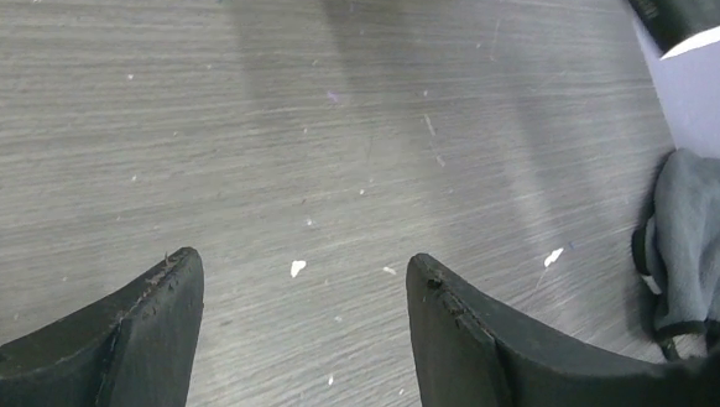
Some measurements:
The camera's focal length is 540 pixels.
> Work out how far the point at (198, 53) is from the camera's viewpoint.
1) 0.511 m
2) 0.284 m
2) 0.284 m
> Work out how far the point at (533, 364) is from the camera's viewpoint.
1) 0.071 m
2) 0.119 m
1) 0.071 m
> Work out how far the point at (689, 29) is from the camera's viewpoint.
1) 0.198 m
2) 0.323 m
1) 0.198 m
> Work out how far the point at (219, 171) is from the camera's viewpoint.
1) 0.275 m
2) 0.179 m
1) 0.275 m
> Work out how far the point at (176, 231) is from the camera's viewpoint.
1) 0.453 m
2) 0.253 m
2) 0.253 m
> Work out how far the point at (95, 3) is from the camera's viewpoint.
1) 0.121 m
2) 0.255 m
2) 0.255 m
